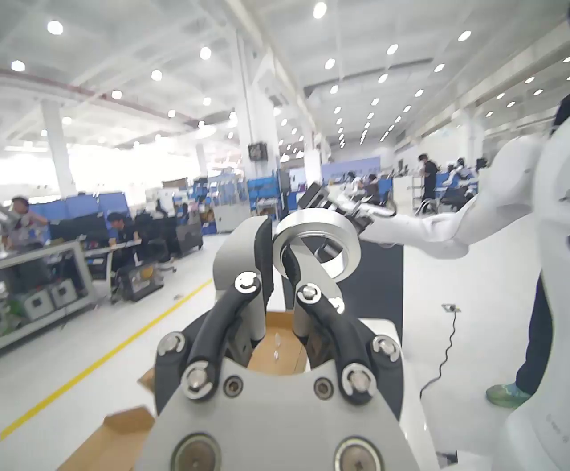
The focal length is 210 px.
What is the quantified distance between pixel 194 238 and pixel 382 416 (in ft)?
16.645

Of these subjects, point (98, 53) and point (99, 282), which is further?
point (98, 53)

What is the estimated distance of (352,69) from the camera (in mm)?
6089

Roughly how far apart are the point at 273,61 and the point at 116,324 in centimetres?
631.0

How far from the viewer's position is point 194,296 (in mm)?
2702

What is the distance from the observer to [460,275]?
2.265 metres

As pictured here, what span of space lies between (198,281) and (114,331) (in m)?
1.235

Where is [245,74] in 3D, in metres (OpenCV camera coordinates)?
(-0.844, -4.204, 5.303)

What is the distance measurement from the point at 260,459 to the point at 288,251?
85 mm

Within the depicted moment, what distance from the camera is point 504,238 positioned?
3.041 metres

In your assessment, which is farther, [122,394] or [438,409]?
[122,394]

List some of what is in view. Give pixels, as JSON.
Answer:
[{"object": "metal ring", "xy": [312, 219]}]

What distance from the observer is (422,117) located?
6.796 meters

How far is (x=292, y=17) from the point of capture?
436.9 cm

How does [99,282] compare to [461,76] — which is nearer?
[99,282]

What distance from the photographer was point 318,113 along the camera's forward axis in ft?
24.643

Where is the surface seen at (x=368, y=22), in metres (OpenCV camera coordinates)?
(2.045, -4.858, 4.416)

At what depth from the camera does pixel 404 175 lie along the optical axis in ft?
21.168
